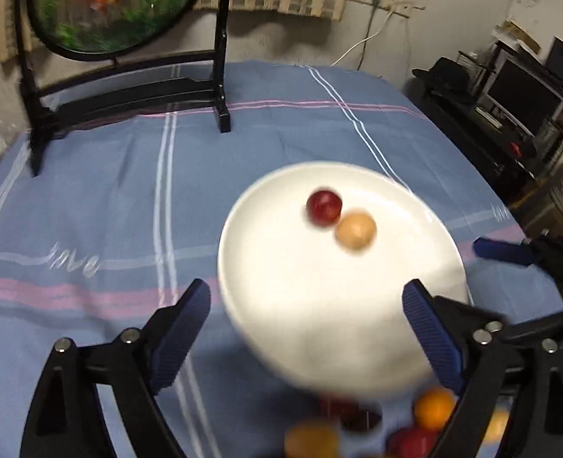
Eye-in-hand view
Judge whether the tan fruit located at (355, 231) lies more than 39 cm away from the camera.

no

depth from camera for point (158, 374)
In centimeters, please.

6.8 cm

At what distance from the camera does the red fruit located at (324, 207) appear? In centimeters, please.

26.6 cm

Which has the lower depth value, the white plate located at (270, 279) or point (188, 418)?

point (188, 418)

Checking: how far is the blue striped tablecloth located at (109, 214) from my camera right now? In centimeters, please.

26.0 cm

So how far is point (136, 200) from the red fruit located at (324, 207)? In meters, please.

0.213 m

